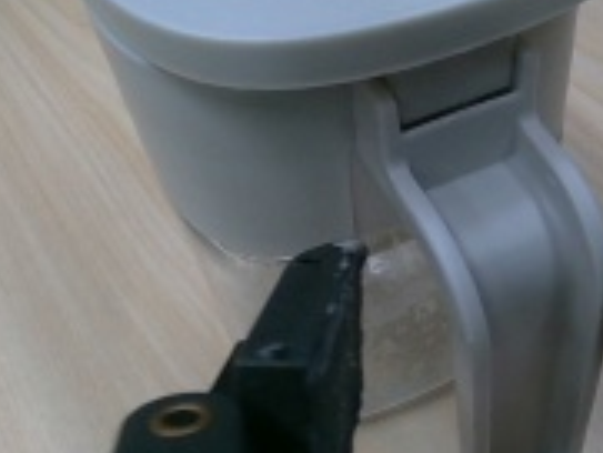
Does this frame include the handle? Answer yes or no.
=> Yes
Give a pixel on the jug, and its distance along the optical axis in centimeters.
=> (338, 58), 7.8 cm
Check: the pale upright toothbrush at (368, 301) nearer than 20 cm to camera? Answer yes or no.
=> I'd need a view that shows the pale upright toothbrush, and this one doesn't.
